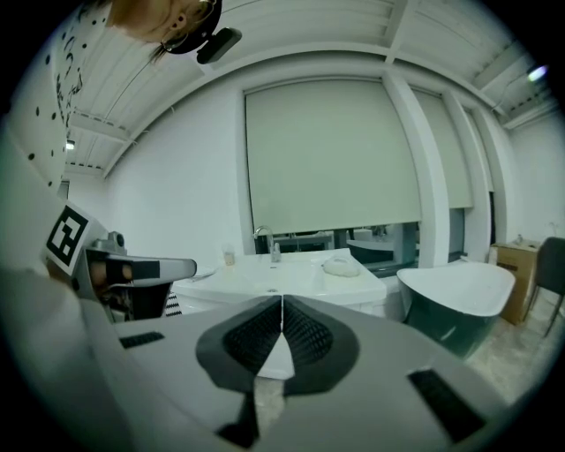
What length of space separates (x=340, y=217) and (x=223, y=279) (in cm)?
95.0

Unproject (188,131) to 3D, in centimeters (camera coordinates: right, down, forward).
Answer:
(-99.8, -99.2, 101.6)

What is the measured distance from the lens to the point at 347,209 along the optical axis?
1010mm

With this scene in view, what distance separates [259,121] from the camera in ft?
3.541

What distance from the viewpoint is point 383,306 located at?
82.7 cm

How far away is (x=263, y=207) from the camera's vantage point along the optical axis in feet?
3.694

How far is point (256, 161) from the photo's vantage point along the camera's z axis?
110.9cm

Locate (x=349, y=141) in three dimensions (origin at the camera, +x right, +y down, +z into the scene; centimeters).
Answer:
(54.8, -73.3, 96.3)

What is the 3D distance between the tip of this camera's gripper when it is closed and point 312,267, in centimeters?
70.7

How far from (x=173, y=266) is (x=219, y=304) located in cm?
49.2

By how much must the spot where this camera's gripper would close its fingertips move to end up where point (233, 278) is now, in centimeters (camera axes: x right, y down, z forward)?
(-31.0, 26.3, 65.0)

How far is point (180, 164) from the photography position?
1.041 m

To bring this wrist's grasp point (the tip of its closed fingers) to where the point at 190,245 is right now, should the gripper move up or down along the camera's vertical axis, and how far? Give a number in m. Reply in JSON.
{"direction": "down", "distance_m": 0.119}

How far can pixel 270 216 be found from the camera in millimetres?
1121

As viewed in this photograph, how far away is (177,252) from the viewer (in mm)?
1093

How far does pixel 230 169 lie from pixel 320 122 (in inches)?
34.73

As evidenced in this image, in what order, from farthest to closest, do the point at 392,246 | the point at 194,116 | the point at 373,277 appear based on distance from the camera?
the point at 392,246, the point at 194,116, the point at 373,277

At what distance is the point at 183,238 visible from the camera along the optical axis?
1069mm

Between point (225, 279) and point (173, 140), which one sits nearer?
point (225, 279)

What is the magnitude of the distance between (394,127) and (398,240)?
3.943 ft

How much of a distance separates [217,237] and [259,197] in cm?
48.1

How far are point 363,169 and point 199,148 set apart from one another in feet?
4.761

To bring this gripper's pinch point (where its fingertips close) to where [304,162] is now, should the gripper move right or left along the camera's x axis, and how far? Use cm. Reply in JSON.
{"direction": "right", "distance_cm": 16.5}

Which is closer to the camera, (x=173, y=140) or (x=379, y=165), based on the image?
(x=379, y=165)

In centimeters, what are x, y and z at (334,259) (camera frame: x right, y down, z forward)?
(24.7, 16.7, 64.0)

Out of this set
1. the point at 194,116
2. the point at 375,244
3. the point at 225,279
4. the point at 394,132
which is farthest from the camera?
the point at 375,244

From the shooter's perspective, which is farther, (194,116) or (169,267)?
(194,116)
